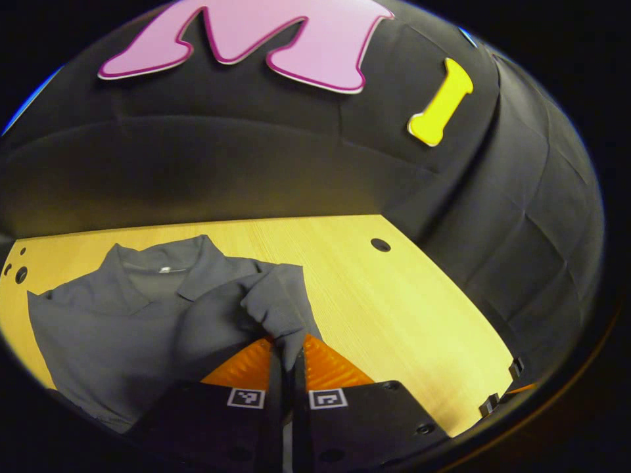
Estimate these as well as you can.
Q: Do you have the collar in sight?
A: yep
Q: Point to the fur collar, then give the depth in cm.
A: fur collar not visible
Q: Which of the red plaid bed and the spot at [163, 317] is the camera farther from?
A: not visible
